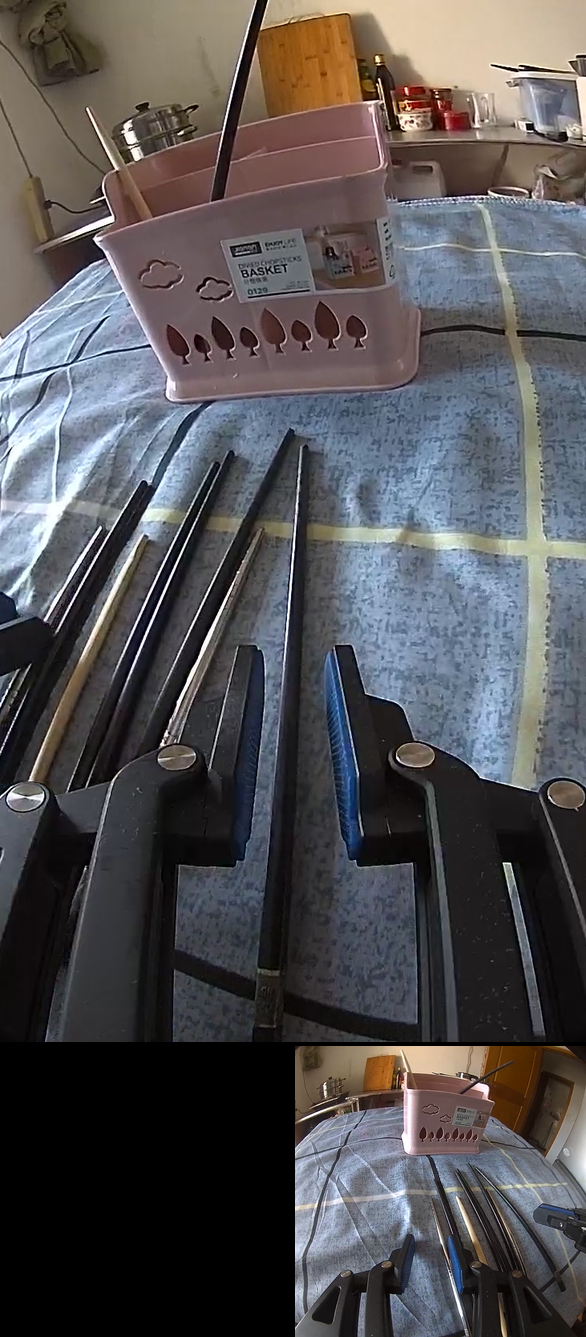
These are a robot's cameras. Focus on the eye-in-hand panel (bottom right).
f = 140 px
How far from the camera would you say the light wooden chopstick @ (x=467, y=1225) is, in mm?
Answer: about 140mm
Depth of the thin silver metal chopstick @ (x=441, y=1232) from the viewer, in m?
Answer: about 0.133m
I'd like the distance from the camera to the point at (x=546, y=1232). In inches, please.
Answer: about 6.0in
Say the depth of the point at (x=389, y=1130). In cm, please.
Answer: about 27.3cm
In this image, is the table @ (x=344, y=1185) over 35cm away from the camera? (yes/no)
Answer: no
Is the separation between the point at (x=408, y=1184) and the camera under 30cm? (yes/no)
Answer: yes
